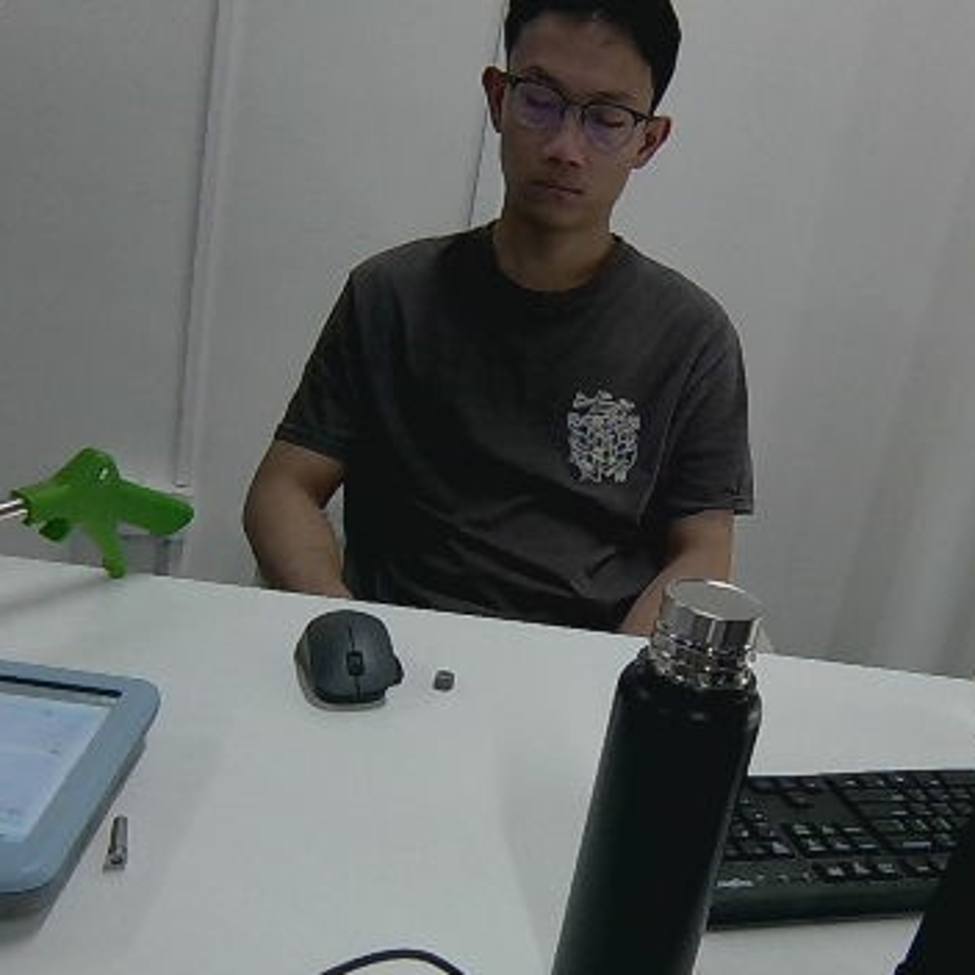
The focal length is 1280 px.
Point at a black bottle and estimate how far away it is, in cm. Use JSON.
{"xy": [680, 735], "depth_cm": 58.2}
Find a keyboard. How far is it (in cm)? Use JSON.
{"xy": [821, 846], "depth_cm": 80.8}
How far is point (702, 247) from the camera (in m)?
2.217
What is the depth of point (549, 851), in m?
0.777
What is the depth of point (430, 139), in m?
2.065
